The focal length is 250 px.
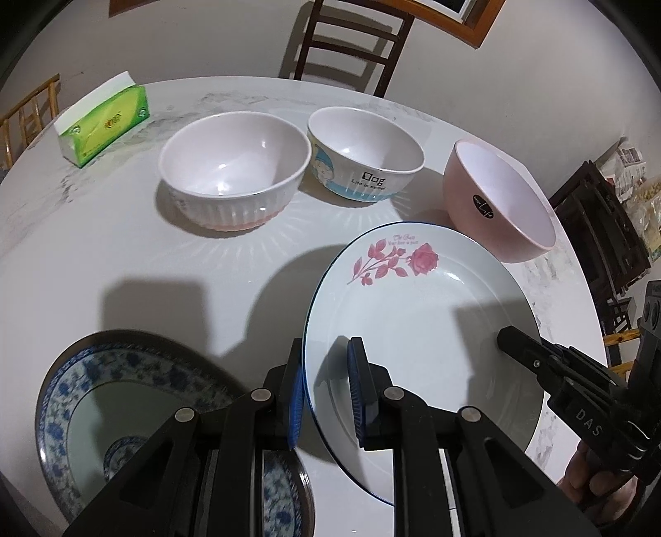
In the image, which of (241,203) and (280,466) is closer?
(280,466)

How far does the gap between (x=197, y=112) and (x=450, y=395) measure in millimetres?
434

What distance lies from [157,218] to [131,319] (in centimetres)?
9.3

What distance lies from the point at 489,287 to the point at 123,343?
0.814 ft

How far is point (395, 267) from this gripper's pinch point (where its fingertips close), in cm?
6.4

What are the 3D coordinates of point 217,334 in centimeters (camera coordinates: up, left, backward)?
(-3.6, 7.5, -15.5)

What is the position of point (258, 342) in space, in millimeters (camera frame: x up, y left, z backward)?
(-41, 47, -161)

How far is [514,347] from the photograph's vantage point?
0.439 ft

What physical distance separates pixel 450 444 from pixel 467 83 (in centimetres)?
134.3

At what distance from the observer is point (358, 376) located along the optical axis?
0.293 feet

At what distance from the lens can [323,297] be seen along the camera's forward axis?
11.8 centimetres

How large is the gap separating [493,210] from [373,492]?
20.7 cm

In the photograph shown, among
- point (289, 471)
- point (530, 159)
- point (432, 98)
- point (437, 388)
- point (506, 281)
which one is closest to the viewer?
point (289, 471)

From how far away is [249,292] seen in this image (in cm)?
17.5

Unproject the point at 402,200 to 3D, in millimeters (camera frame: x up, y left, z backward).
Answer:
(89, -81, -264)

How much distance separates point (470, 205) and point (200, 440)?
0.24 m

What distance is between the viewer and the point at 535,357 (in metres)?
0.12

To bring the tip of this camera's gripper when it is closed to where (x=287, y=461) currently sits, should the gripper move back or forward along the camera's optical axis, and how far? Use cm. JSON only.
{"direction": "back", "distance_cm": 2.1}

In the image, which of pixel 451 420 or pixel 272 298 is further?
pixel 272 298

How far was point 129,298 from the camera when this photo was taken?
0.482ft

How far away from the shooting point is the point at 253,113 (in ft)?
0.60

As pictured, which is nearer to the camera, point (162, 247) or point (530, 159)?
point (162, 247)

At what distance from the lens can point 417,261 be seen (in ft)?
0.52

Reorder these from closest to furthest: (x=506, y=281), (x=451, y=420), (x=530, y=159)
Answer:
(x=451, y=420)
(x=506, y=281)
(x=530, y=159)

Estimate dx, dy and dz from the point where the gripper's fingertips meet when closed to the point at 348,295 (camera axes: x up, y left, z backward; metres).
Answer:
(0.027, -0.010, -0.002)

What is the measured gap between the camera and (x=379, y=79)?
736 millimetres

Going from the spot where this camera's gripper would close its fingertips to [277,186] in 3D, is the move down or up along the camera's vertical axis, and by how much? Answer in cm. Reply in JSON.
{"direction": "up", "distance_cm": 9.2}
